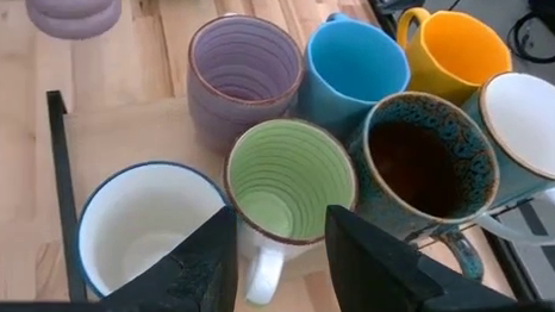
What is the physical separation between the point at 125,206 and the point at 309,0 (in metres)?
0.592

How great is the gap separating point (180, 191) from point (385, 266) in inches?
7.00

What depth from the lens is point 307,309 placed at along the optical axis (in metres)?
0.456

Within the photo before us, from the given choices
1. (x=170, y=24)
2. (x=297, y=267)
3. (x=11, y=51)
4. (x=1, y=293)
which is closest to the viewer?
(x=297, y=267)

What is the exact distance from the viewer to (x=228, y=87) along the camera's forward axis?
35.4 centimetres

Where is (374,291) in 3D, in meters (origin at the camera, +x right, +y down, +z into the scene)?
(0.019, 0.026, 0.077)

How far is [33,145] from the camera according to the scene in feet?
1.516

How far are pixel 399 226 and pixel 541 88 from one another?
0.561 feet

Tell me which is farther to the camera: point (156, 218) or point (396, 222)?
point (396, 222)

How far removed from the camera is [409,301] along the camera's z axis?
64 millimetres

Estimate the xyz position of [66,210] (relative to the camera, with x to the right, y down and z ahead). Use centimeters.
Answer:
(-15.4, 3.9, 26.9)

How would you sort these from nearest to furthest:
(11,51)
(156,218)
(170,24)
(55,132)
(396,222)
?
(156,218), (396,222), (55,132), (11,51), (170,24)

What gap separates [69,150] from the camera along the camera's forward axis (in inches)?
12.69

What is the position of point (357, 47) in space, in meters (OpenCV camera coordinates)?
(0.072, -0.099, 0.355)

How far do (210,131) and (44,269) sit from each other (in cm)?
26.4

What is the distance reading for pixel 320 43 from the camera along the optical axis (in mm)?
338

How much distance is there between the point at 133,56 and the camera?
56.0 cm

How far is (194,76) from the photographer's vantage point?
268 mm

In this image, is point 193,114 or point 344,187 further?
point 193,114

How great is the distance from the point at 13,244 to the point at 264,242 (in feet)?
1.112

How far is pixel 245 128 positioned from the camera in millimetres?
289

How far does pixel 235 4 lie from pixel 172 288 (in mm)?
664

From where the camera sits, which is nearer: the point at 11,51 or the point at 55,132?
the point at 55,132
